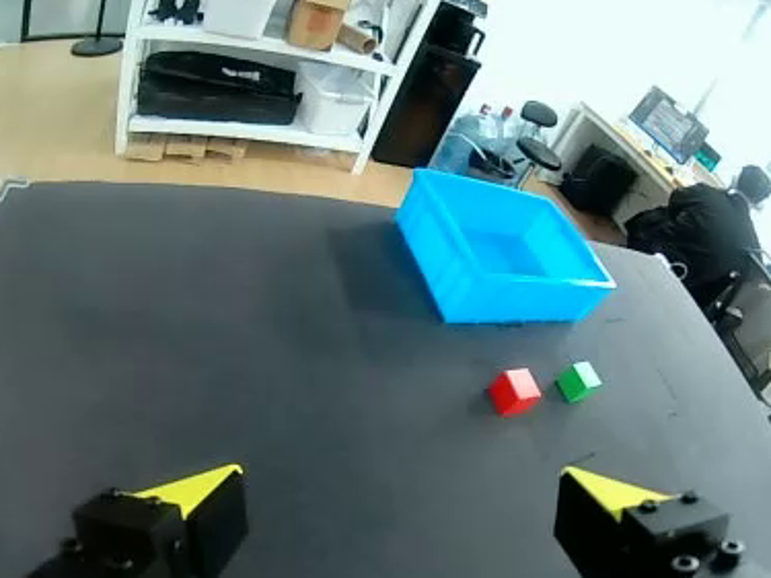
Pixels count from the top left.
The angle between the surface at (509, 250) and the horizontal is 3°.
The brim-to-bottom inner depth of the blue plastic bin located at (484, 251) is 66 mm.
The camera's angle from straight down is 50°.
